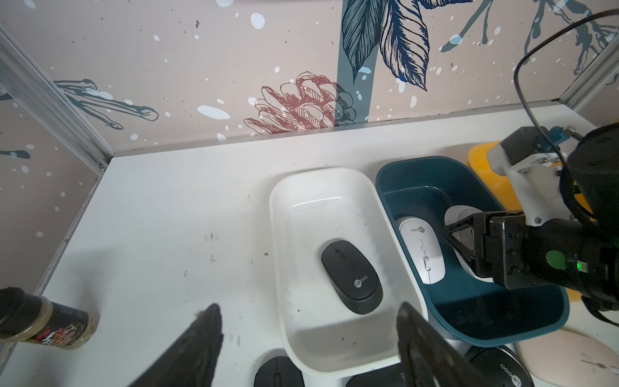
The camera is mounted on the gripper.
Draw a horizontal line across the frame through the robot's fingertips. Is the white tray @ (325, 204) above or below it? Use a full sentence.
In the frame, the white tray @ (325, 204) is above the robot's fingertips.
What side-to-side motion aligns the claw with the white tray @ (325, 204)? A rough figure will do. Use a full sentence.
The off-center distance of the white tray from the gripper centerline is 32mm to the right.
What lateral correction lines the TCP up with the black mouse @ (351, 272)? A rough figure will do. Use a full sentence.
In the left-right direction, the black mouse @ (351, 272) is displaced from the claw by 59mm to the right.
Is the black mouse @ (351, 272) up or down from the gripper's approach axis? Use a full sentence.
In the end effector's frame, pointing straight at the black mouse @ (351, 272) requires the gripper to move down.
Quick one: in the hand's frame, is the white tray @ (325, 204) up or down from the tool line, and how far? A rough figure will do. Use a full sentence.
In the tool frame, the vertical correction needed to align with the white tray @ (325, 204) is 113mm down.
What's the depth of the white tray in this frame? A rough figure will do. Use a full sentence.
The camera's distance to the white tray comes out to 392mm.
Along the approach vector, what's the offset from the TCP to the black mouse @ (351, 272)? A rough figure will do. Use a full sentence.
The gripper's remaining advance to be level with the black mouse @ (351, 272) is 154mm.
